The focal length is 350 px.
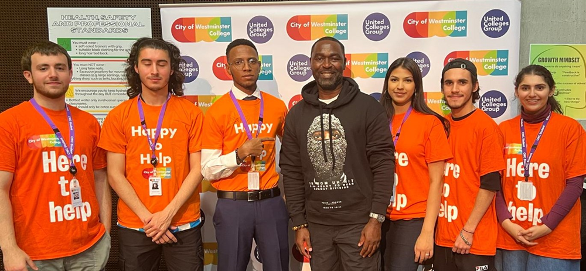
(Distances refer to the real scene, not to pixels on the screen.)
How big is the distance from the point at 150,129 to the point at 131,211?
0.54 metres

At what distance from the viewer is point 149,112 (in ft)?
7.57

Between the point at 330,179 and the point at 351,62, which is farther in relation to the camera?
the point at 351,62

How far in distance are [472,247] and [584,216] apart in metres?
1.34

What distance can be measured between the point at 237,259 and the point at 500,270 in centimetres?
179

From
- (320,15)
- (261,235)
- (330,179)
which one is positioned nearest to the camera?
(330,179)

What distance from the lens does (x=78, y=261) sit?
211cm

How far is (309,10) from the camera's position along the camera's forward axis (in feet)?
10.2

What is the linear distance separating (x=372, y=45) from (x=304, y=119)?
1.39m

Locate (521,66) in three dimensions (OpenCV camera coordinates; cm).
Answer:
(206, -62, 316)

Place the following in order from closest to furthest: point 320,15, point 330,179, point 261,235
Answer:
point 330,179, point 261,235, point 320,15

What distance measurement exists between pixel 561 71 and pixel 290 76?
7.86 feet

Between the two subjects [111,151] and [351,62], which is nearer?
[111,151]

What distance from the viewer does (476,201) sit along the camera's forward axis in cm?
210

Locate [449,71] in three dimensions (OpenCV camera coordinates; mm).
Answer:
(1010, -417, 2268)

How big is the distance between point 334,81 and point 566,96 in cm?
245

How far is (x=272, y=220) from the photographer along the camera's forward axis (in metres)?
2.38

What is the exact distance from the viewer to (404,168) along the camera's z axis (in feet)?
7.13

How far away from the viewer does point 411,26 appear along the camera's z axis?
3.07 metres

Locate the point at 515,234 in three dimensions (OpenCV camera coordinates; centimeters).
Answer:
(139, 62, 219)

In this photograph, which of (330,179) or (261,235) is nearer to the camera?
(330,179)

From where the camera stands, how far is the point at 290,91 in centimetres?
320

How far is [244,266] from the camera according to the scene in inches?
95.0
